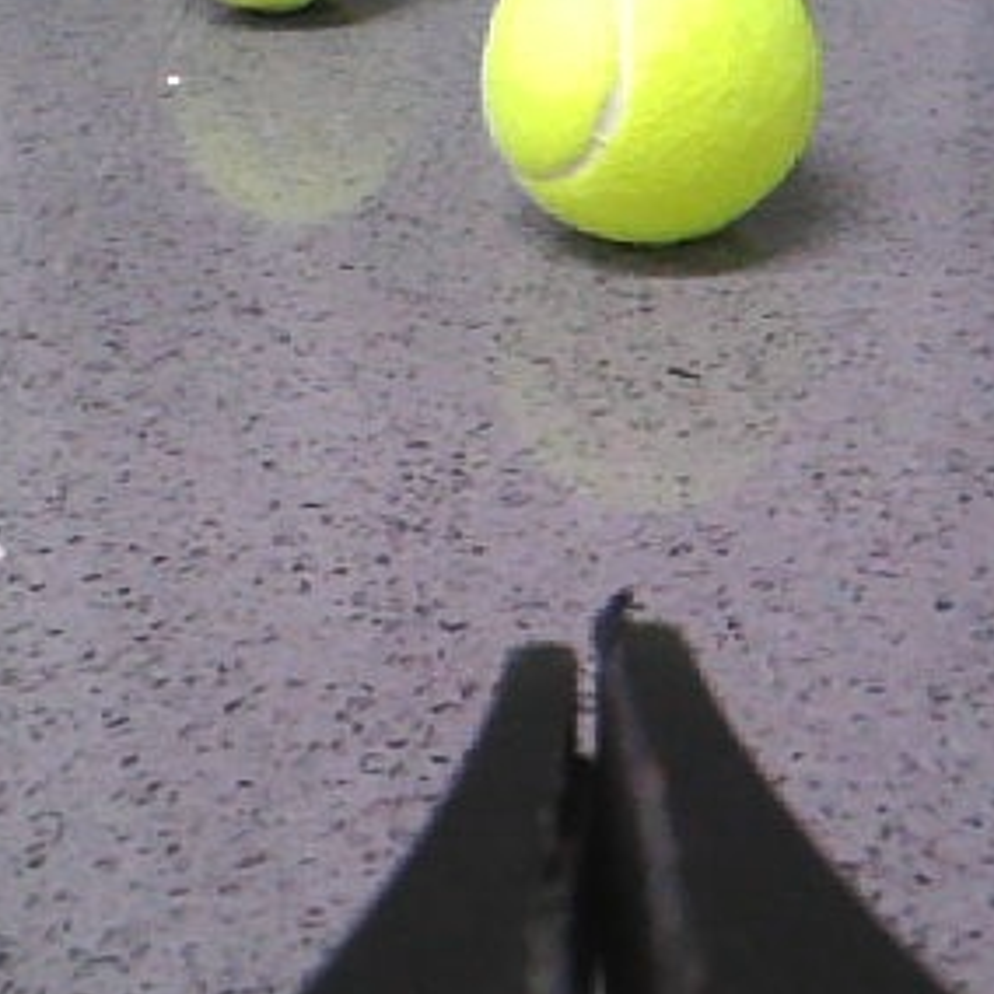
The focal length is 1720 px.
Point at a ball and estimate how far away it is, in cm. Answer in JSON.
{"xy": [652, 43], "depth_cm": 31.5}
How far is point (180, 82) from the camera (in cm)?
43.9
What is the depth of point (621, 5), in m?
0.318
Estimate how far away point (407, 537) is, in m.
0.262
